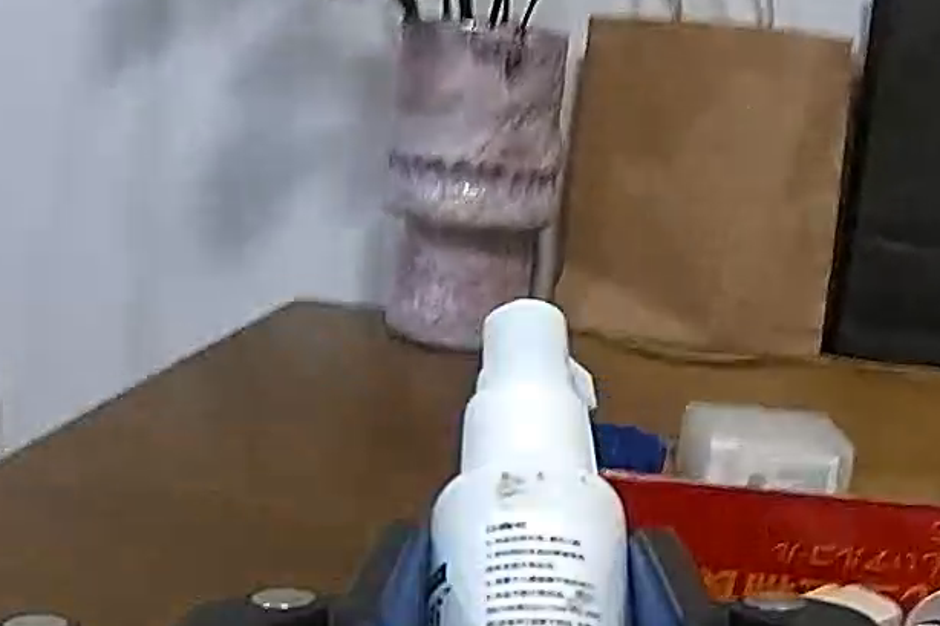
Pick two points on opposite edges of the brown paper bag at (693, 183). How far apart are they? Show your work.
Real size ~ 20.9 cm
Opposite edges: (568, 170), (838, 200)
Size in pixels = sqrt((838 - 568)**2 + (200 - 170)**2) = 272 px
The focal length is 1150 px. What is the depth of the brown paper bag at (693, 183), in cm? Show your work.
Distance from the camera = focal length * real size / size in pixels = 1150 * 20.9 / 272 = 88.4 cm
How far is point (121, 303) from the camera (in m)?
1.033
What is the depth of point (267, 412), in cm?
67.0
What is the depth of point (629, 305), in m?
0.861
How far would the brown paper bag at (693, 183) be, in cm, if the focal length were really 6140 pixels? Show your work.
Distance from the camera = focal length * real size / size in pixels = 6140 * 20.9 / 272 = 471.8 cm
